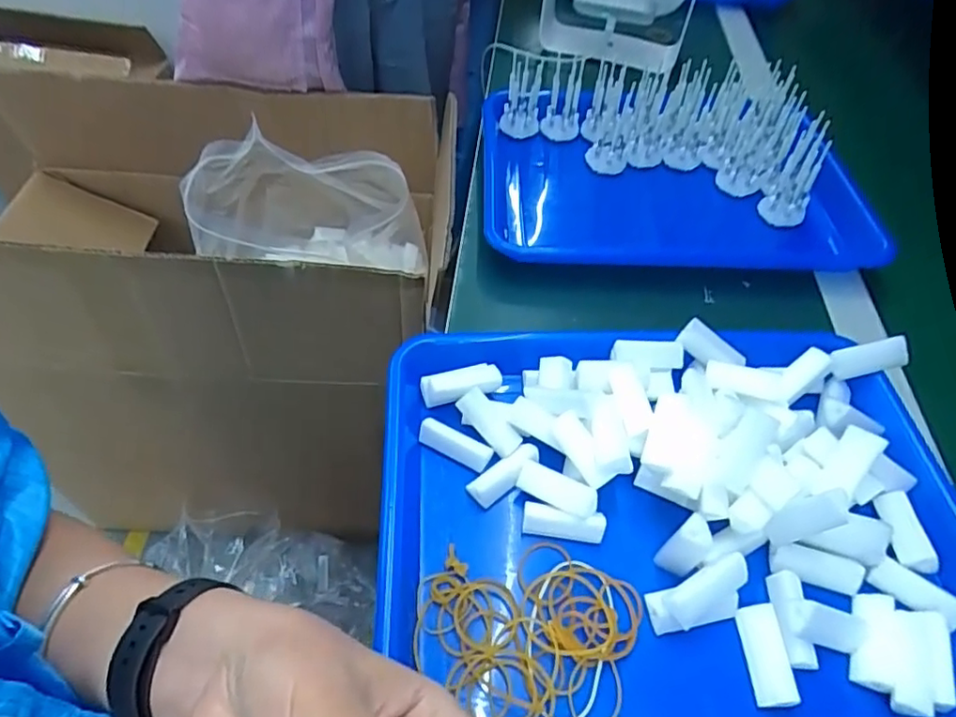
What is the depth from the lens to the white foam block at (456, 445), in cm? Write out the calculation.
Opposite edges: (420, 426), (488, 463)
Actual size across the line of sight ≈ 4.8 cm
Size in the image = sqrt((488 - 420)^2 + (463 - 426)^2) = 77 px
Focal length ≈ 590 px
Depth = focal length * actual size / size in the image = 590 * 4.8 / 77 = 36.8 cm
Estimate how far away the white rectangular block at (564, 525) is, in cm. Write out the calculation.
Opposite edges: (523, 517), (605, 530)
Actual size across the line of sight ≈ 4.7 cm
Size in the image = sqrt((605 - 523)^2 + (530 - 517)^2) = 83 px
Depth = focal length * actual size / size in the image = 590 * 4.7 / 83 = 33.4 cm
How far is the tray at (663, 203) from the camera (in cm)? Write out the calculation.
Opposite edges: (483, 172), (896, 250)
Actual size across the line of sight ≈ 37.8 cm
Size in the image = sqrt((896 - 483)^2 + (250 - 172)^2) = 420 px
Depth = focal length * actual size / size in the image = 590 * 37.8 / 420 = 53.1 cm
